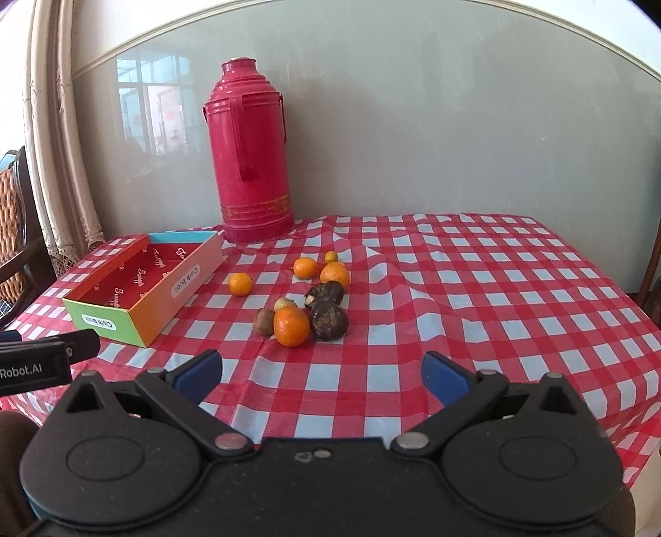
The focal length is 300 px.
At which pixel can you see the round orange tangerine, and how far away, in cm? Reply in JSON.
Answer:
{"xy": [292, 326], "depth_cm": 31.5}

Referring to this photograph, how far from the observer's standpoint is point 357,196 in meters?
0.690

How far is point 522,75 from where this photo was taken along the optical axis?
488 millimetres

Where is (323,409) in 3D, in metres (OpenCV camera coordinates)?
(0.000, 0.114, 0.254)

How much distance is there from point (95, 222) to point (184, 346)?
68.4cm

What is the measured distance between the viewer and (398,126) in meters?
0.601

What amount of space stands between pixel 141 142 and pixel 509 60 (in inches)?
37.26

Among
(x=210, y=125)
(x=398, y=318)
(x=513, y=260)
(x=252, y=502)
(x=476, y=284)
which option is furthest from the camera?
(x=210, y=125)

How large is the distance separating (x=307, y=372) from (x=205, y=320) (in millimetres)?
169

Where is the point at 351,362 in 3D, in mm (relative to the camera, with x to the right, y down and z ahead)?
(28, 84, 304)

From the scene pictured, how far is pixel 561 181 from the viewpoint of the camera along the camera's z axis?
59.4 centimetres

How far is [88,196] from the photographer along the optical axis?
677 mm

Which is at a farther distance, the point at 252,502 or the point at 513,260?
the point at 513,260

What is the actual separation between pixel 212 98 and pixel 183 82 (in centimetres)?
22.0

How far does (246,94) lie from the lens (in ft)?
1.499

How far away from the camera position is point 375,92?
1.870ft

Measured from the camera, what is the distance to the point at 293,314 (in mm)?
319

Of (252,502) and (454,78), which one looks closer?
(252,502)
